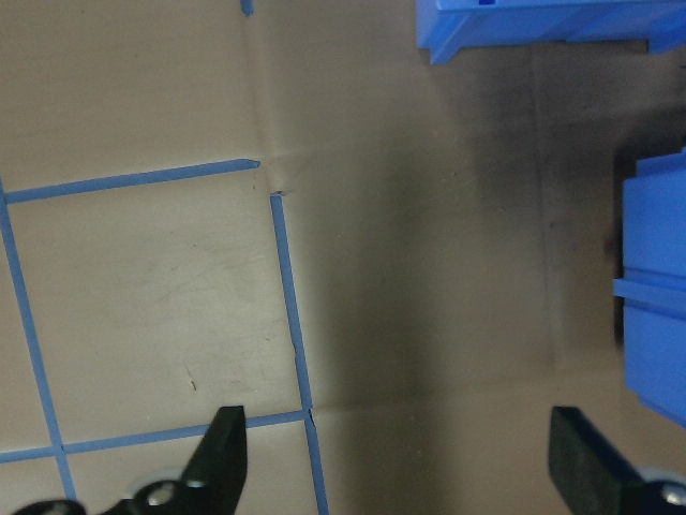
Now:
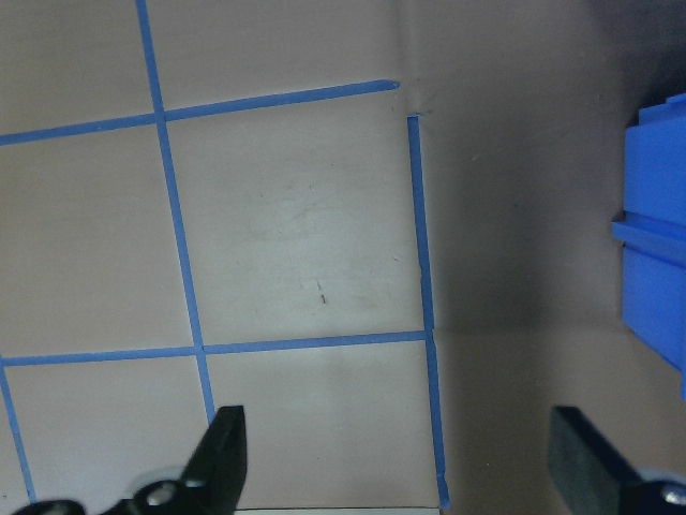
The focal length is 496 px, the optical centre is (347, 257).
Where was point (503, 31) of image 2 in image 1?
[359, 111]
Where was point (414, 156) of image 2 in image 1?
[279, 234]
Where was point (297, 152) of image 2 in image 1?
[156, 234]
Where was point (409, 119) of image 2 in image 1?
[272, 198]
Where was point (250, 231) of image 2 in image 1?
[108, 318]
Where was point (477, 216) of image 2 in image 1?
[347, 292]
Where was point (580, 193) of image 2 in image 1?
[444, 266]
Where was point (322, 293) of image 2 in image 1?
[191, 379]
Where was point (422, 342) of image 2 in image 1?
[301, 423]
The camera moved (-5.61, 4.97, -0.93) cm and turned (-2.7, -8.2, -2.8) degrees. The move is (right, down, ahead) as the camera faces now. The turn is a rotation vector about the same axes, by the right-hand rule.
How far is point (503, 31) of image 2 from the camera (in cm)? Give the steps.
Same point in image 1: (359, 111)
Lens distortion: small
Corrected for the turn = (359, 111) rotated by (2.7, 8.2, 2.8) degrees = (439, 85)
Shift in x = 439 - 503 = -64 px
Pixels from centre = 439 - 347 = 92 px
Depth = (focal length * move right - pixels from centre * move ahead) / shift = (496 * (-5.61) - 92 * (-0.93)) / (-64) = (-2782.56 - (-85.56)) / (-64) = -2697 / (-64) = 42.1 cm
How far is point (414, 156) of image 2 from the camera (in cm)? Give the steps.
Same point in image 1: (279, 234)
Lens distortion: small
Corrected for the turn = (279, 234) rotated by (2.7, 8.2, 2.8) degrees = (352, 209)
Shift in x = 352 - 414 = -62 px
Pixels from centre = 352 - 347 = 5 px
Depth = (focal length * move right - pixels from centre * move ahead) / shift = (496 * (-5.61) - 5 * (-0.93)) / (-62) = (-2782.56 - (-4.65)) / (-62) = -2777.91 / (-62) = 44.8 cm
